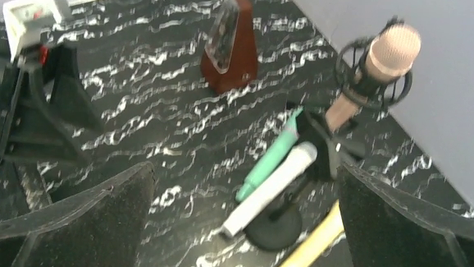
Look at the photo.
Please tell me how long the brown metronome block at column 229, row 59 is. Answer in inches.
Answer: Maybe 7.1 inches.
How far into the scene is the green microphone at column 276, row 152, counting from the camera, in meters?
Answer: Roughly 0.614 meters from the viewpoint.
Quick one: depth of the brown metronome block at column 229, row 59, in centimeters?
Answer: About 63.0 centimeters.
